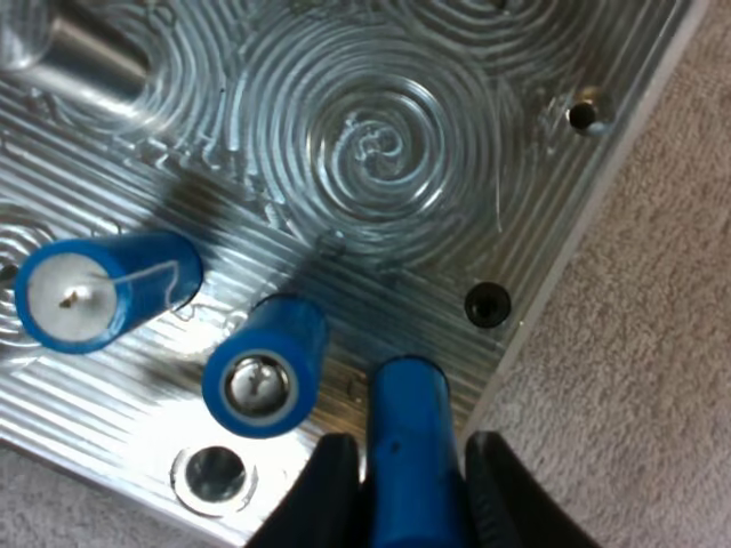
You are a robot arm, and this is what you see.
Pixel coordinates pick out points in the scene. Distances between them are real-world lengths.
Can you estimate how far the point at 551,25 is from the point at 497,48? Answer: 1.3 centimeters
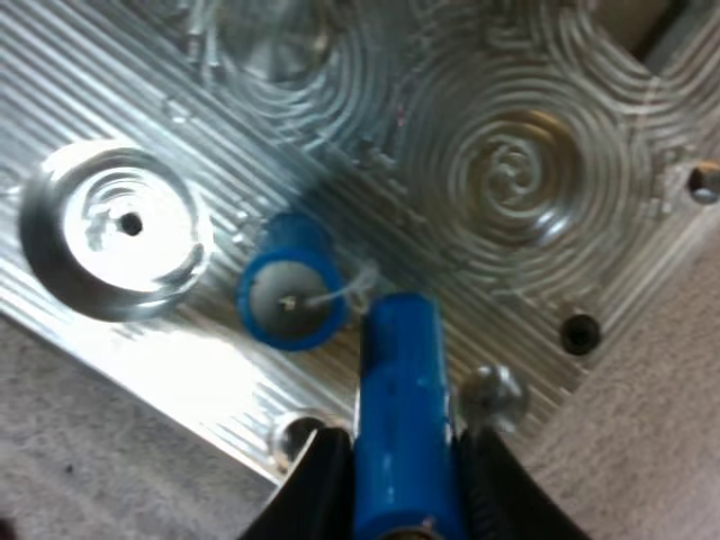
Can you estimate how far the point at 277,413 is from the standing cylinder at 289,295? Answer: 6.3 centimeters
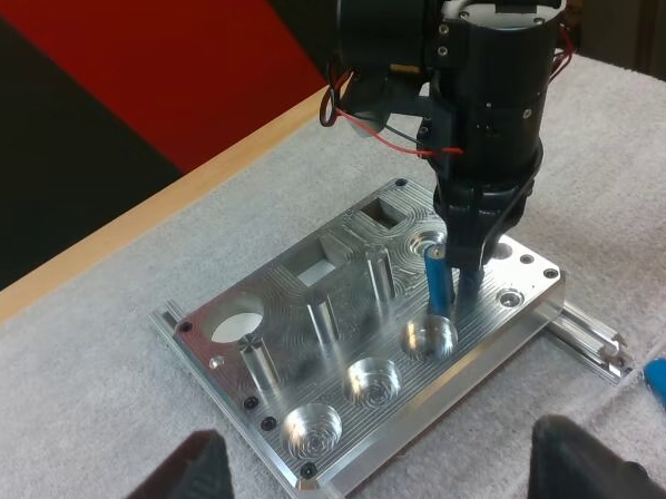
Can you estimate how far the point at 155,147 is from the blue cylinder at 436,280? Answer: 72.5 centimeters
